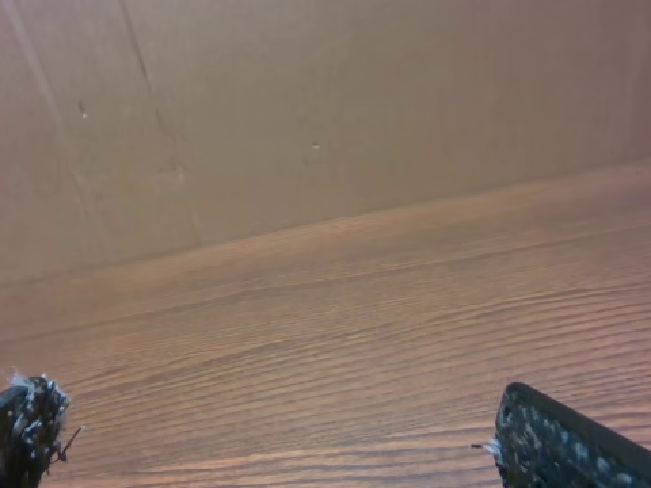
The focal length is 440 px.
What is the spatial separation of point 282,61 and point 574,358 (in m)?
0.444

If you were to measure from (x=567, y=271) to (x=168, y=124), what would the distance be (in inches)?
19.39

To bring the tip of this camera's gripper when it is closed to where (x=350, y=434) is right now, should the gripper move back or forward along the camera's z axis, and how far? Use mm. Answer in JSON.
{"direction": "forward", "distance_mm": 214}

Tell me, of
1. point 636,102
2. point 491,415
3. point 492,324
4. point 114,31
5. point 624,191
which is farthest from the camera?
point 636,102

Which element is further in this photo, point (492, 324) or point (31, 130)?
point (31, 130)

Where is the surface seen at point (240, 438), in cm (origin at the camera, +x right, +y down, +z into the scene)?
(-6.3, 14.3, 32.0)

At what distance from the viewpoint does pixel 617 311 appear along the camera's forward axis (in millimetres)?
374

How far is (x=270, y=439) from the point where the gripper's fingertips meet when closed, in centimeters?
24.6

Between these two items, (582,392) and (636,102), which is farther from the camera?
(636,102)

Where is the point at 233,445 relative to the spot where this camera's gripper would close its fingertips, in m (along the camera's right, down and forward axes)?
(-0.058, 0.112, 0.221)

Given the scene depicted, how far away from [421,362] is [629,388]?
0.442 feet

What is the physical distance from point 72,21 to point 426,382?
56.6 centimetres

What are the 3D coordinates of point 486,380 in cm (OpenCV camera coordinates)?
(11.6, 9.9, 33.2)

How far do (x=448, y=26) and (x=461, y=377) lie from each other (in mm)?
420

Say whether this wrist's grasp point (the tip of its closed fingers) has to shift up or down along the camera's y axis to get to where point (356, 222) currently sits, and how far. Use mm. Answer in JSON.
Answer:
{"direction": "up", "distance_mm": 64}

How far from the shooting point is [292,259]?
554 mm

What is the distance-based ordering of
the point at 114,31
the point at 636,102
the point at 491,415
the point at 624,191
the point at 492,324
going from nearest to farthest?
the point at 491,415 < the point at 492,324 < the point at 114,31 < the point at 624,191 < the point at 636,102

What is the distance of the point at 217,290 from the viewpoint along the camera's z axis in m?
0.520

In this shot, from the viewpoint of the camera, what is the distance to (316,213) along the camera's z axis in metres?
0.638

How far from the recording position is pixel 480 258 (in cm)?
48.0

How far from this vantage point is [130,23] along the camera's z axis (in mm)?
515

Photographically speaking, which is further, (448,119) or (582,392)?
(448,119)

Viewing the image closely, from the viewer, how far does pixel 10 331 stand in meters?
0.521

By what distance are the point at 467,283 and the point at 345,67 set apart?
12.07 inches

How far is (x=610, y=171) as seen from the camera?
2.005 feet

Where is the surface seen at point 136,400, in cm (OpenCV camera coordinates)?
(-16.6, 13.8, 37.2)

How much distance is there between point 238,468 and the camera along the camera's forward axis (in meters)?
0.297
